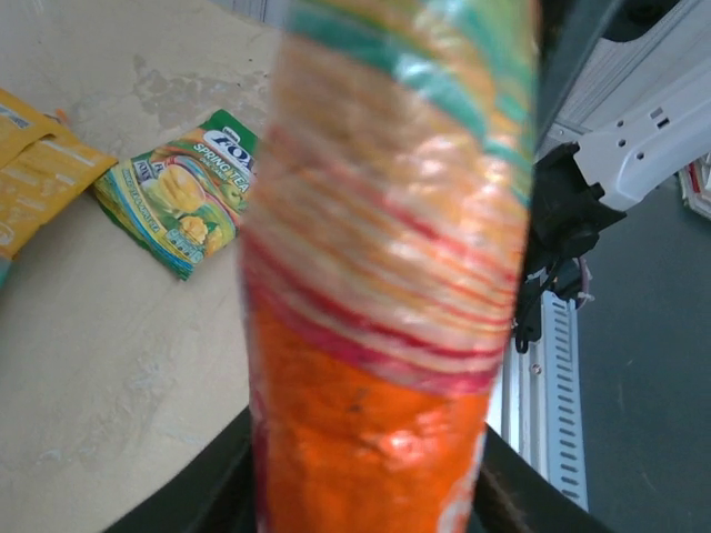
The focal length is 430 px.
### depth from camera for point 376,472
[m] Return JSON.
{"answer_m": 0.061}

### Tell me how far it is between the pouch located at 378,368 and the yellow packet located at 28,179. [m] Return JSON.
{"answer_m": 0.401}

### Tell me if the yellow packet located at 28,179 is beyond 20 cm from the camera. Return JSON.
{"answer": true}

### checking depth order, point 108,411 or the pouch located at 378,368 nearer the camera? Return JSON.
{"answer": "pouch located at 378,368"}

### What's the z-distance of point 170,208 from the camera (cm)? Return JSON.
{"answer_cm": 39.0}

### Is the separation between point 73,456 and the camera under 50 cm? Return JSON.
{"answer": true}

